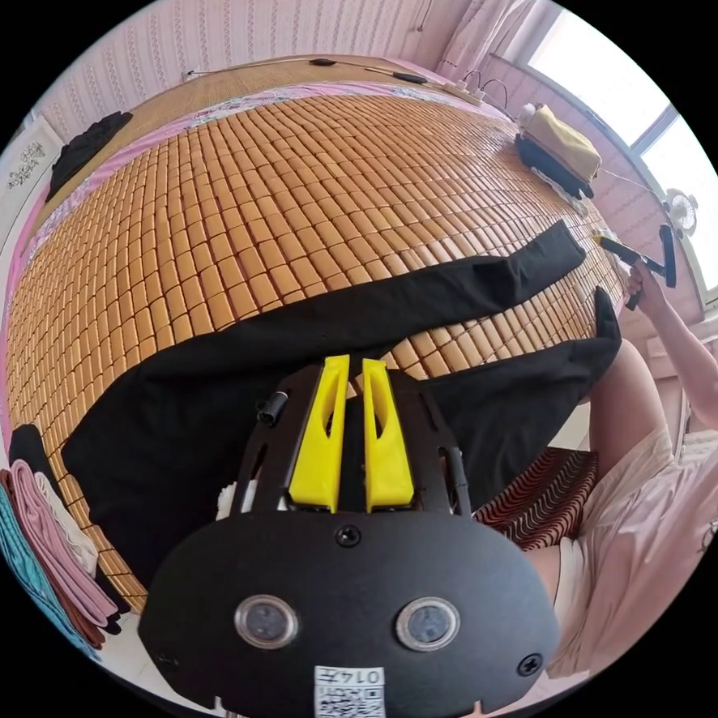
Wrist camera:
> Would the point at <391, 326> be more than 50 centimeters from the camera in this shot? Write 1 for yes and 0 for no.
0
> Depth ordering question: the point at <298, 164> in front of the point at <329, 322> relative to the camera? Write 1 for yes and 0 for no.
0
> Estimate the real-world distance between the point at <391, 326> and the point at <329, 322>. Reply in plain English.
Roughly 6.4 centimeters in a straight line.
